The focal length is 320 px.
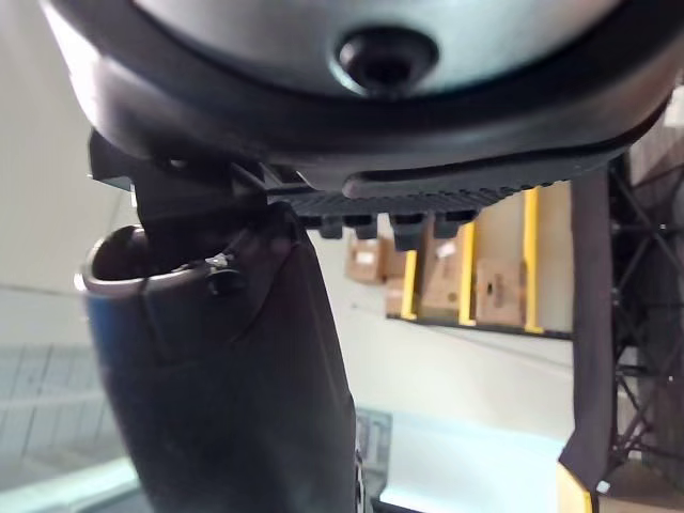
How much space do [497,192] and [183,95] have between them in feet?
0.232

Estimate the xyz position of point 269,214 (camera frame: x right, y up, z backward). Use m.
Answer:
(-0.015, 0.009, -0.063)

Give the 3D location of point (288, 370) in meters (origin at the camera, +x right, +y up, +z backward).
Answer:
(-0.012, -0.021, -0.064)

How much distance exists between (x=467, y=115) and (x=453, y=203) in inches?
1.26

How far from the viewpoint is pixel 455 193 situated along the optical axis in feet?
0.258

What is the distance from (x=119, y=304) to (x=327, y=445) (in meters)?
0.054

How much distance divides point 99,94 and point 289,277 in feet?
0.138

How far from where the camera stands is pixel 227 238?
5.9 centimetres

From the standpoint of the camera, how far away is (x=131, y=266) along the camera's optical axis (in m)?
0.060

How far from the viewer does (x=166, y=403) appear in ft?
0.191

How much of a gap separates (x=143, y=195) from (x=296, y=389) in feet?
0.158

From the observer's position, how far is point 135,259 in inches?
2.39

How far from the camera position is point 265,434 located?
0.065 metres

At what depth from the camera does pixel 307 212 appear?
9.4 centimetres

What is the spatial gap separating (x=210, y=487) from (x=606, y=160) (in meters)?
0.105

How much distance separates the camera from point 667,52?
48mm

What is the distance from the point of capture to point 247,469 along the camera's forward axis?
2.60 inches

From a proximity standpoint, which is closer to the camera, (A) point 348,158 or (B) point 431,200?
(A) point 348,158

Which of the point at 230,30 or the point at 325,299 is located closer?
the point at 230,30

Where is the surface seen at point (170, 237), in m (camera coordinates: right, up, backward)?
(-0.033, 0.004, -0.059)
